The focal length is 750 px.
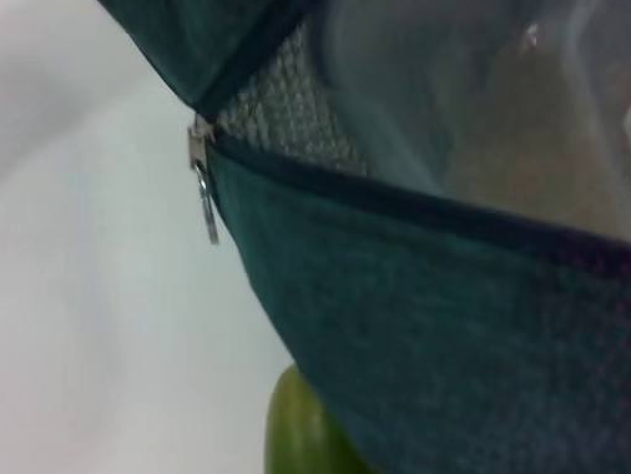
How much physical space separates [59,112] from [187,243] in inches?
3.12

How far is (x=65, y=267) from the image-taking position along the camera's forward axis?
30.0 cm

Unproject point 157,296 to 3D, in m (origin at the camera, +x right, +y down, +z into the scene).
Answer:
(-0.061, 0.023, 0.290)

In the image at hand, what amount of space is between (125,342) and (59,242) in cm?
5.1

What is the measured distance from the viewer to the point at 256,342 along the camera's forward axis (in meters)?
0.28

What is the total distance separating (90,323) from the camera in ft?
0.96

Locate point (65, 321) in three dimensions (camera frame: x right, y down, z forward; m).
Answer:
(-0.097, 0.033, 0.294)

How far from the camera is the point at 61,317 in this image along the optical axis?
29.5cm

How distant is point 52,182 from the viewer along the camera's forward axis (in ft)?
1.01

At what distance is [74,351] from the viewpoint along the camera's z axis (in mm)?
291

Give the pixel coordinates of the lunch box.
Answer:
(546, 84)

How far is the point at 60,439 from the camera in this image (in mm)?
283

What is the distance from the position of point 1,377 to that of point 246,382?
0.318 feet

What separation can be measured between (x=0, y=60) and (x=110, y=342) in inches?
5.07

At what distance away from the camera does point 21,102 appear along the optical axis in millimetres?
312
